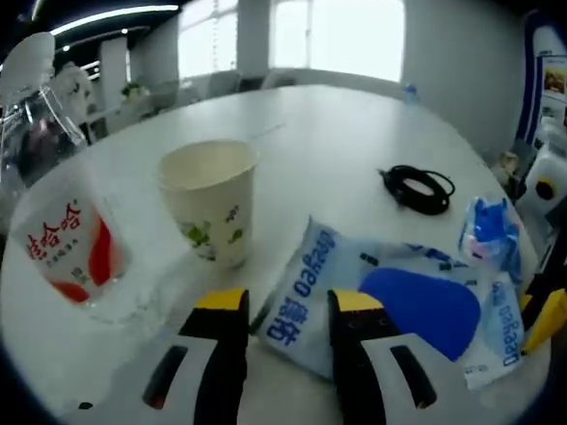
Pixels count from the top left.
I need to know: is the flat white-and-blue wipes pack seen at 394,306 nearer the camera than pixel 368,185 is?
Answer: yep
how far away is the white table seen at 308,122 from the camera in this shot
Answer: 0.462m
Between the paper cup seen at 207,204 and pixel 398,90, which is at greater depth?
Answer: pixel 398,90
